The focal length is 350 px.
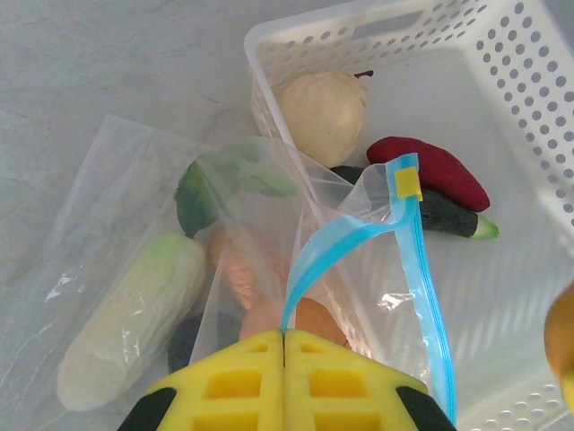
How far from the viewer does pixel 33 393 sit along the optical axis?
0.24m

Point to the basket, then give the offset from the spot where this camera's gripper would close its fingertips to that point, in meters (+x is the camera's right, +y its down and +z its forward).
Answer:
(270,54), offset (-0.009, -0.153, 0.162)

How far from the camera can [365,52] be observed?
0.31 meters

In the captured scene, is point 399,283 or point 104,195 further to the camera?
point 399,283

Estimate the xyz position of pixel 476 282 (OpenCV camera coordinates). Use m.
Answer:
(0.173, 0.058, 0.311)

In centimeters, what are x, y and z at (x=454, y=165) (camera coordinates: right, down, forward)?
(14.5, -4.3, 29.4)

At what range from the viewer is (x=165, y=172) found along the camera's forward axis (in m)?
0.29

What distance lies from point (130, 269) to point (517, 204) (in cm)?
34.8

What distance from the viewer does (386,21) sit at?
0.30 metres

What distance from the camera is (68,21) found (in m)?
0.31

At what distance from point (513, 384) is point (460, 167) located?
190 millimetres

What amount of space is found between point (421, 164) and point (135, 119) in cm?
24.0

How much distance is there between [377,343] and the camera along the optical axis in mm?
213

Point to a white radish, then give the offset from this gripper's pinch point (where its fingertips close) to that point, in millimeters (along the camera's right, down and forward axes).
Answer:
(126, 323), offset (-104, 36, 140)

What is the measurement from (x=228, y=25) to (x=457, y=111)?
23.9 cm

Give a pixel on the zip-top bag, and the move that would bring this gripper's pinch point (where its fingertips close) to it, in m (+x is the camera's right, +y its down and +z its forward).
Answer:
[108,197], offset (-0.139, -0.050, 0.186)

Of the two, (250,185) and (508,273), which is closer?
(250,185)

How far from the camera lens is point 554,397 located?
29.9 cm

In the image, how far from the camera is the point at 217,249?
0.24m

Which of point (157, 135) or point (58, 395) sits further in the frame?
point (157, 135)

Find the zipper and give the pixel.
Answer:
(421, 270)
